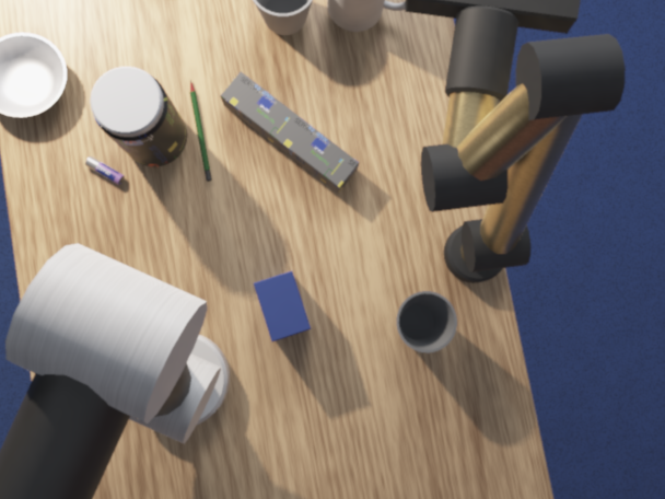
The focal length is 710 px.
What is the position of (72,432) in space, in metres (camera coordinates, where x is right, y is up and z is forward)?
(-0.165, -0.116, 0.460)

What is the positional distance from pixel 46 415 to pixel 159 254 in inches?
19.09

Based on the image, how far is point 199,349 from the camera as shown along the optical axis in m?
0.885

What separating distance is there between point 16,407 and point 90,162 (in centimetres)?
105.7

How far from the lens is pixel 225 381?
884 millimetres

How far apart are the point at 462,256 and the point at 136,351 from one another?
544 millimetres

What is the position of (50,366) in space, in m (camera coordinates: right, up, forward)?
(-0.177, -0.073, 0.456)

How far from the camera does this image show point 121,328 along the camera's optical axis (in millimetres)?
448

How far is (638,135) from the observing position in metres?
1.869

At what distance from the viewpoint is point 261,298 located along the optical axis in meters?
0.856

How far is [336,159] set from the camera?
2.983 feet

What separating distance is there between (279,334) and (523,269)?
111.9 cm

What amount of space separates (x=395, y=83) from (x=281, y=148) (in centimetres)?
18.1

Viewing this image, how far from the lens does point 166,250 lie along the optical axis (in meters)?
0.932

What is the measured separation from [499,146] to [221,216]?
457 millimetres

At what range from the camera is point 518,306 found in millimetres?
1809

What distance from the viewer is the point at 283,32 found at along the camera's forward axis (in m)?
0.954

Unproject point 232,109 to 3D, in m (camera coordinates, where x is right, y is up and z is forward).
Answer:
(-0.132, 0.184, 0.941)
